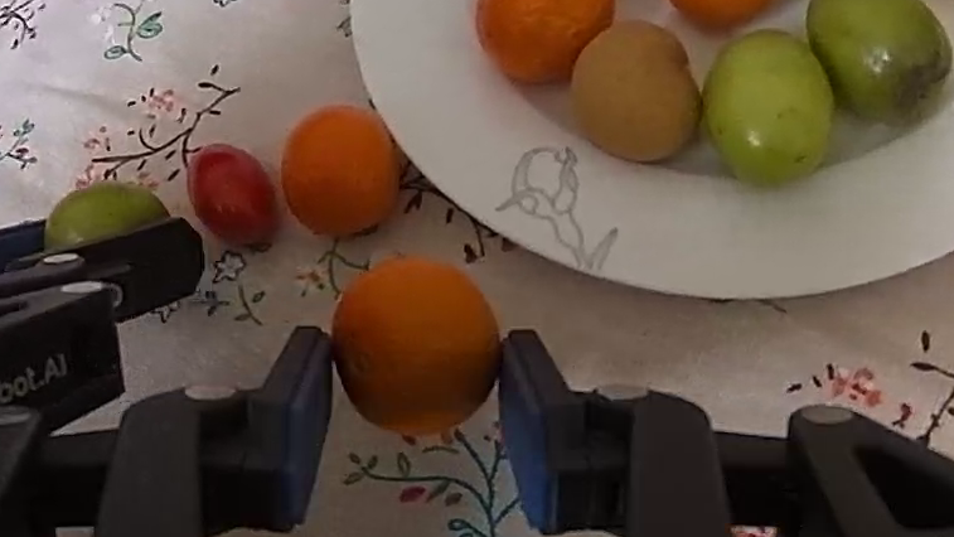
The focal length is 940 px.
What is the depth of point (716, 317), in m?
0.181
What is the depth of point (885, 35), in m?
0.174
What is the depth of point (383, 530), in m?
0.181
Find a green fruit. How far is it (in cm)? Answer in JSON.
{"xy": [769, 105], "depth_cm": 17.6}
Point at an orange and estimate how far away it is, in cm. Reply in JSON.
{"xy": [411, 327], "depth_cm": 13.5}
